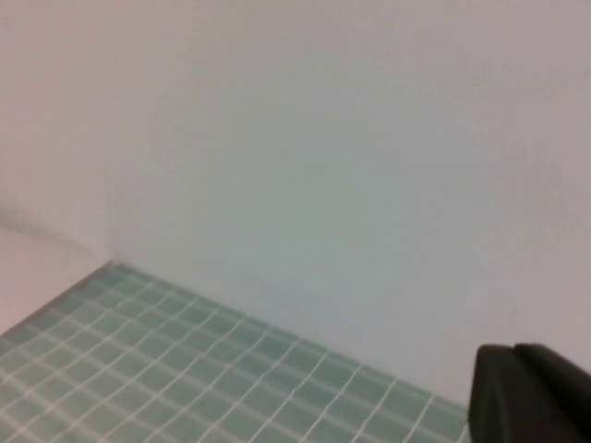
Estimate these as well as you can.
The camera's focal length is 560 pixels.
Pixel (574, 209) is it farther from camera than pixel (310, 173)? Yes or no? Answer: No.
Determine the distance from pixel (488, 100) to pixel (310, 173). Answer in metres. Answer: 0.198 m.
depth from camera for pixel (586, 64)
Answer in metres. Answer: 0.402 m.
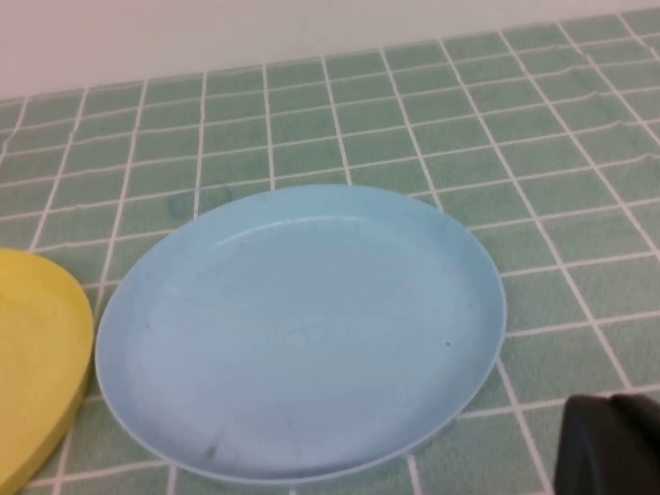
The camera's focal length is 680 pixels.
Pixel (352, 435) is it farther from camera than pixel (563, 218)? Yes or no? Answer: No.
Determine the distance from pixel (563, 218) to pixel (377, 74). Answer in metres. Answer: 0.196 m.
depth from camera for pixel (377, 74)
Answer in metres. Answer: 0.510 m.
